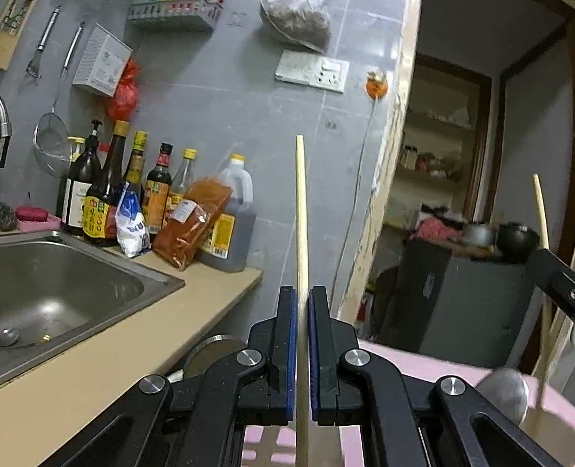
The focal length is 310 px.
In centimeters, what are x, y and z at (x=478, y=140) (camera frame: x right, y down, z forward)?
(126.4, -60.1, 172.4)

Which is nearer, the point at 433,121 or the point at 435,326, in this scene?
the point at 435,326

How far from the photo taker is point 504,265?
1012mm

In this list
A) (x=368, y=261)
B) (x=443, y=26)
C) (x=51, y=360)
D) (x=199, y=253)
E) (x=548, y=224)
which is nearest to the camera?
(x=51, y=360)

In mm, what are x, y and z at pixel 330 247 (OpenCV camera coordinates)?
(101, 34, 729)

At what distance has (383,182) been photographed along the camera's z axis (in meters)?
0.711

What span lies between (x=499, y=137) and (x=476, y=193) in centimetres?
40.2

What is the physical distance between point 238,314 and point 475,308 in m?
0.893

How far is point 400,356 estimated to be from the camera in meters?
0.404

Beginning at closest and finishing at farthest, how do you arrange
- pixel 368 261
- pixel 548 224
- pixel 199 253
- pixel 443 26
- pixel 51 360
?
pixel 51 360
pixel 199 253
pixel 368 261
pixel 548 224
pixel 443 26

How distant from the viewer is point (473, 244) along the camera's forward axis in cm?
120.7

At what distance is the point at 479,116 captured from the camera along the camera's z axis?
67.52 inches

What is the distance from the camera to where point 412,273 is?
1.333 meters

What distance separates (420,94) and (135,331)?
2191 millimetres

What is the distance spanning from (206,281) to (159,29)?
0.720 m

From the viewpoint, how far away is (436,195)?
1923mm

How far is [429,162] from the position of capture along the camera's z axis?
74.71 inches

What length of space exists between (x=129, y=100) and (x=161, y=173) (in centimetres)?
22.8

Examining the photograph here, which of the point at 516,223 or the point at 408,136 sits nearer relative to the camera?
the point at 516,223

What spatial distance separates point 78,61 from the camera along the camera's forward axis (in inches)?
21.61

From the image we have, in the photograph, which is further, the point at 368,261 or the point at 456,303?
the point at 456,303

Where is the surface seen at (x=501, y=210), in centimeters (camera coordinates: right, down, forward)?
(122.3, -11.7, 148.5)

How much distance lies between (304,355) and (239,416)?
45mm
